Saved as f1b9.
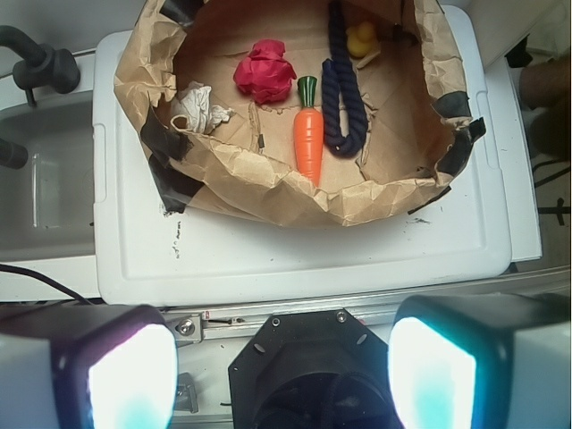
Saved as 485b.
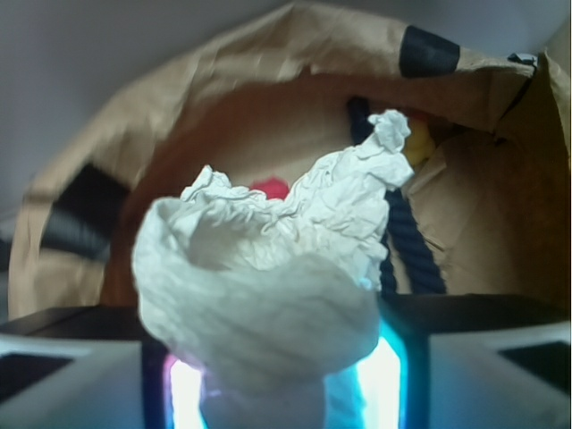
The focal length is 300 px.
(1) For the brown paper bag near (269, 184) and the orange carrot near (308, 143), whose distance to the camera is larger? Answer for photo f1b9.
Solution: the orange carrot
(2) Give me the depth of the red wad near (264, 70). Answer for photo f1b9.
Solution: 25.8 centimeters
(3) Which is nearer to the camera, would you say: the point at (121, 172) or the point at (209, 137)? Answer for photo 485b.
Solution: the point at (121, 172)
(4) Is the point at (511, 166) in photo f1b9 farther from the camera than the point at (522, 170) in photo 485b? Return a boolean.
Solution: true
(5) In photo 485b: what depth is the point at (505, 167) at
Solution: 17.5 centimeters
